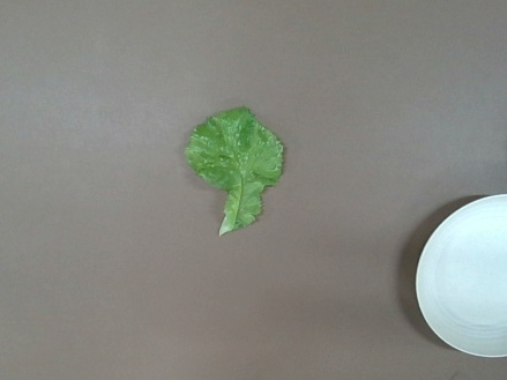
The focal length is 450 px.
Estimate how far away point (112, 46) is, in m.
0.596
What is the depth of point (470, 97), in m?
0.586
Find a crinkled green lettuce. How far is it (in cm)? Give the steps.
Position in the image: (232, 150)
Edges: (217, 113), (260, 211)
Span in pixels = sqrt((260 - 217)^2 + (211 - 113)^2) = 107 px
Real span ≈ 14.5 cm
Depth = focal length * real span / span in pixels = 450 * 14.5 / 107 = 61.0 cm
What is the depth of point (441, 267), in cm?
61.6
